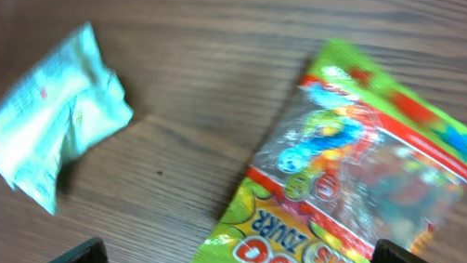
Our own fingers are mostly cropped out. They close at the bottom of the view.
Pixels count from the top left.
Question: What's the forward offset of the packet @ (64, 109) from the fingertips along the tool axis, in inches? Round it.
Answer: 4 in

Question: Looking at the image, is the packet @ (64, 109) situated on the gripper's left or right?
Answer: left

